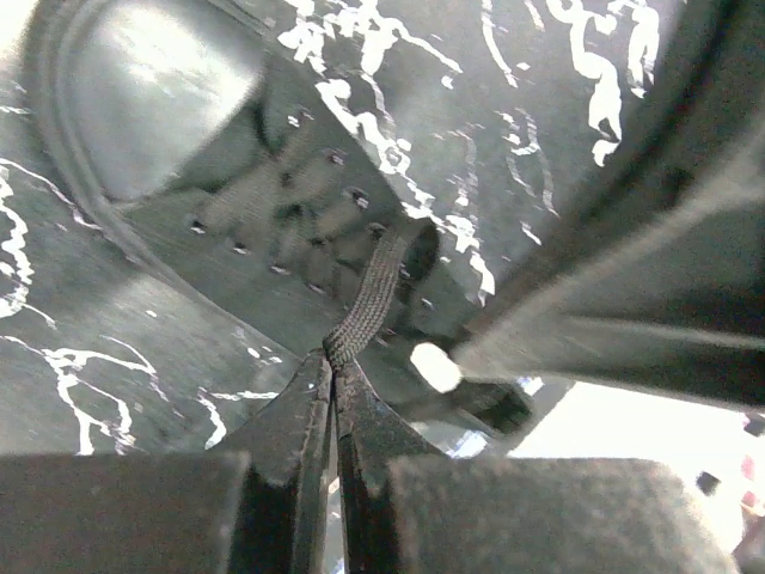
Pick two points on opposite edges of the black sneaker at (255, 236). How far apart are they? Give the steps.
Real size ~ 8.0 cm
Edges: (187, 295), (360, 148)
Size in pixels = sqrt((360 - 187)**2 + (295 - 148)**2) = 227 px
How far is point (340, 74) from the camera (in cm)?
21.3
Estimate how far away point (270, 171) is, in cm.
16.5
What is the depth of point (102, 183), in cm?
15.0
